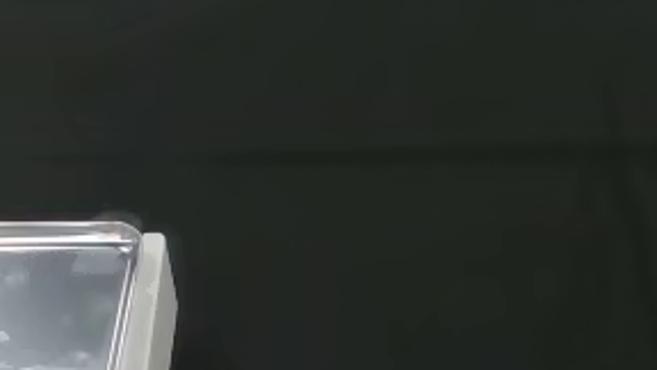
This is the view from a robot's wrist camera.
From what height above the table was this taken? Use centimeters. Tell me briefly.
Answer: It's 49.7 centimetres up.
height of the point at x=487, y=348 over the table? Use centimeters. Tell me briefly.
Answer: It's 0.0 centimetres up.
